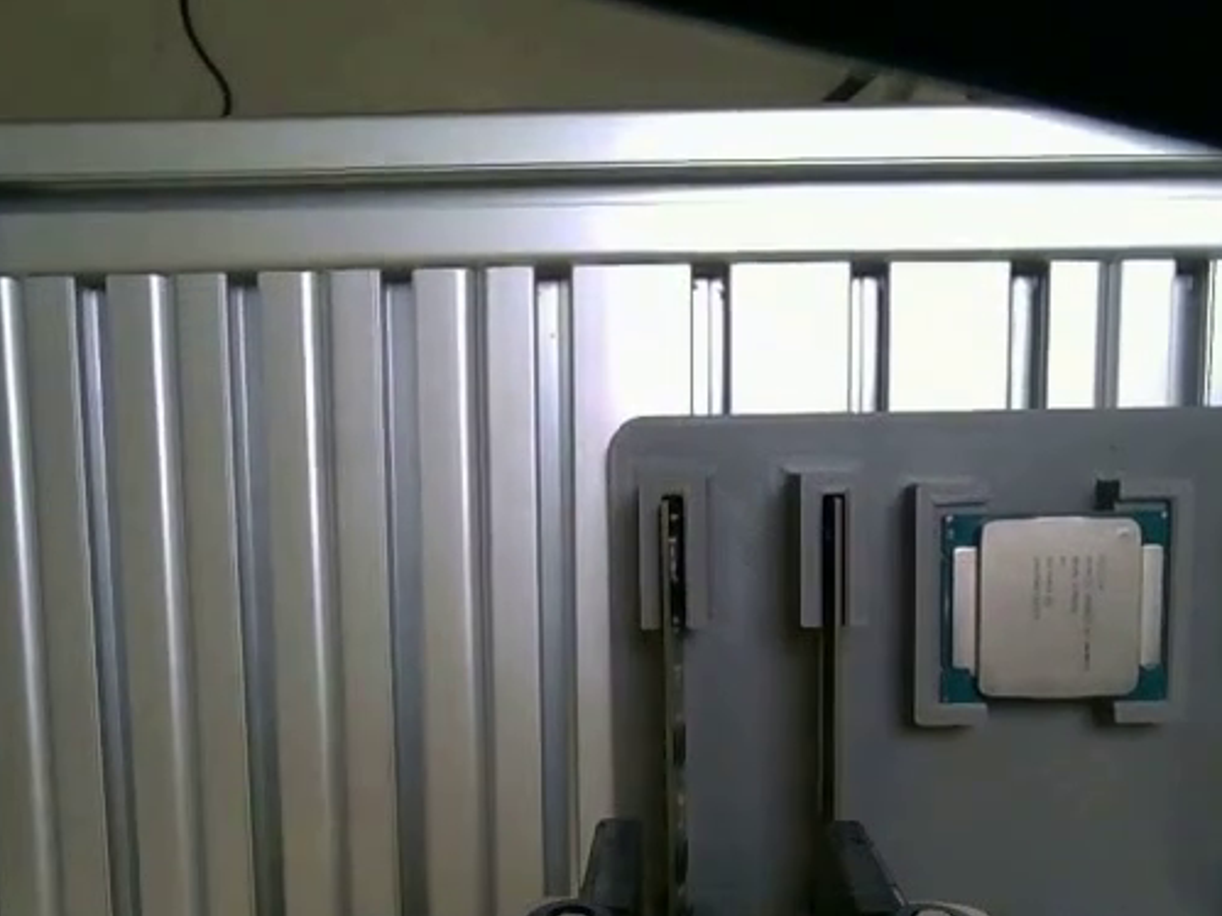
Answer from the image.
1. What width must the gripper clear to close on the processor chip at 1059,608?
About 3.9 cm.
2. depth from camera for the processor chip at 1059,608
About 22.3 cm.
